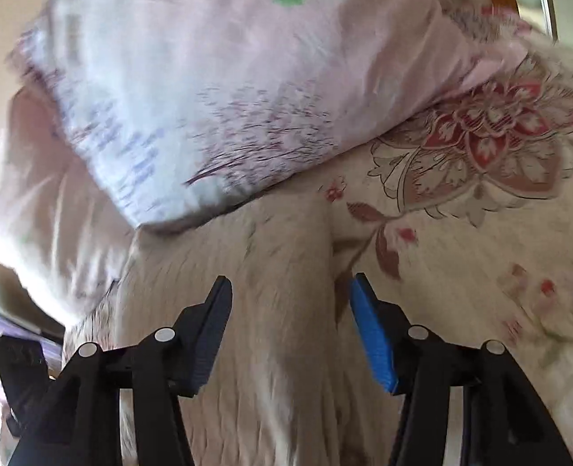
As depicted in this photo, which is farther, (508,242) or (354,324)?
(354,324)

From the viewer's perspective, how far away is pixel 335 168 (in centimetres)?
22.6

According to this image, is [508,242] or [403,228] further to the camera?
[403,228]

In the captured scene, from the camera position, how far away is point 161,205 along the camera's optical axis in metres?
0.264

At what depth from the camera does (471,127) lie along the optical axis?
15.4cm

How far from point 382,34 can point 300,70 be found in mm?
64

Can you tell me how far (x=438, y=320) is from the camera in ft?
0.423

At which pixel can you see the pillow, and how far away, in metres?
(202, 100), 0.182 metres

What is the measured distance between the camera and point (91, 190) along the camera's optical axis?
0.308 metres

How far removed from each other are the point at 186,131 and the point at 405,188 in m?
0.174

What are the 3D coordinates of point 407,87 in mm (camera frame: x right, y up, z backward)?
(88, 103, -163)

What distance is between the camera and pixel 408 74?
157 millimetres

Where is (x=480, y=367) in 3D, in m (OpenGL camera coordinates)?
(0.061, -0.044, -0.063)

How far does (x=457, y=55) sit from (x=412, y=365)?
0.225 meters

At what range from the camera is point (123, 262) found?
37.1 cm

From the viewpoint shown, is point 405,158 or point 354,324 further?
point 405,158

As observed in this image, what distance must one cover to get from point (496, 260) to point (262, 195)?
20.0 cm

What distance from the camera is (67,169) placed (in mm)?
283
